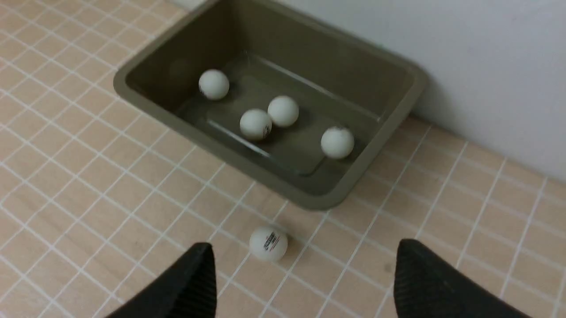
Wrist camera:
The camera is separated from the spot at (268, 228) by 409mm.
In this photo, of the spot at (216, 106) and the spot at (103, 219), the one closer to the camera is the spot at (103, 219).
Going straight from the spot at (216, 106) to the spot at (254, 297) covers 265mm.
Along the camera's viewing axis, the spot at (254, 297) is 406mm out.
